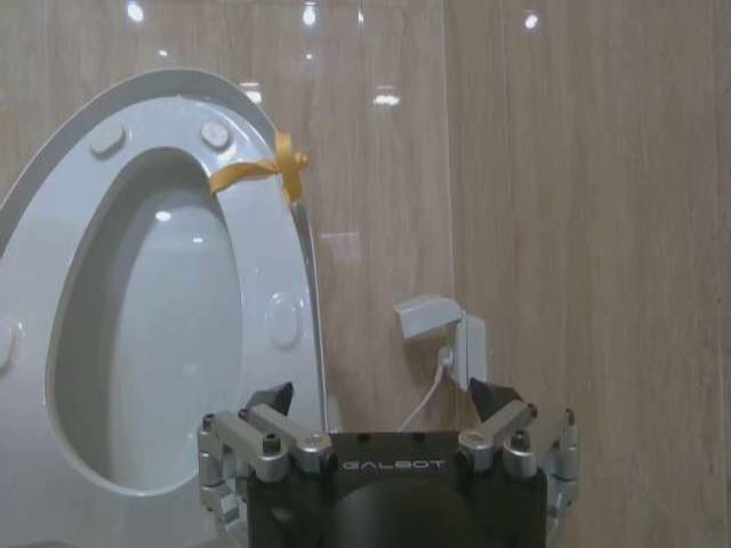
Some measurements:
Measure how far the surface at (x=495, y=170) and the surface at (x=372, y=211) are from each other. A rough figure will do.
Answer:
25cm
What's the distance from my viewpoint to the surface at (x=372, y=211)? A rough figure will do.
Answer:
74cm
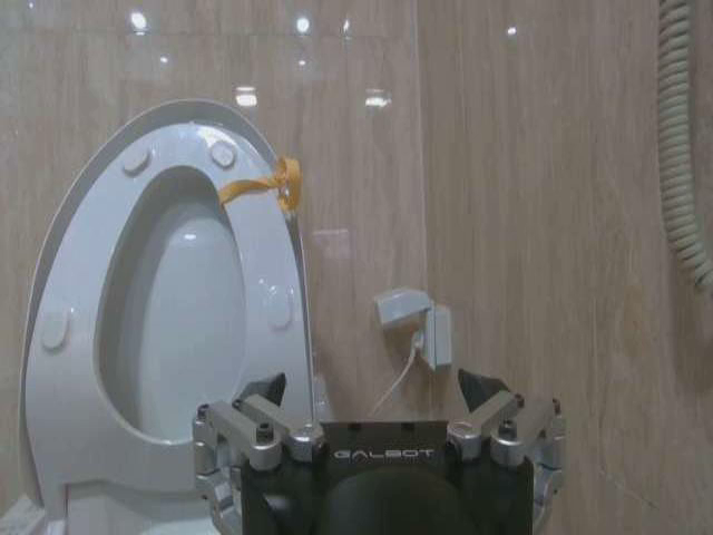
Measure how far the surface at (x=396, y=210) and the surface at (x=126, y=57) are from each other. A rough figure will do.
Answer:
67cm
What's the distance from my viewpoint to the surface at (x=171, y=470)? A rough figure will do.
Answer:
48cm
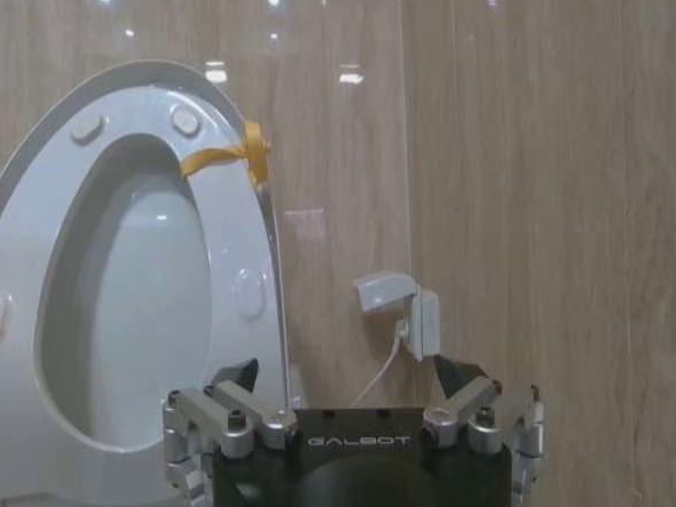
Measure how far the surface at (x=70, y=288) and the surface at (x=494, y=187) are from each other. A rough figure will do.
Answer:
57cm
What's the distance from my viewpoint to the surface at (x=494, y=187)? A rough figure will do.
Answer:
50cm
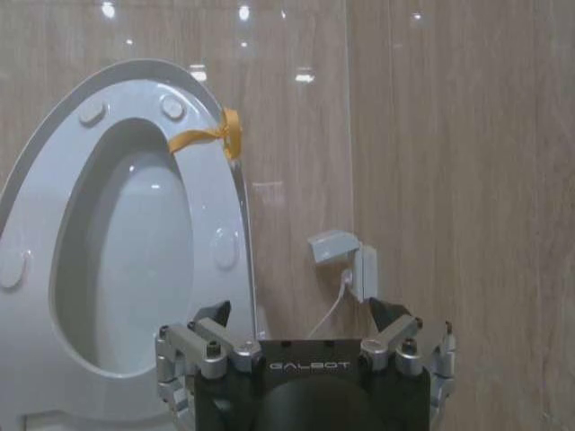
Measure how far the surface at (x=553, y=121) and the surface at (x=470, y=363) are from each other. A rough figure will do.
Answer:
23cm
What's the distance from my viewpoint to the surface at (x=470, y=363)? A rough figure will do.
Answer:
37cm
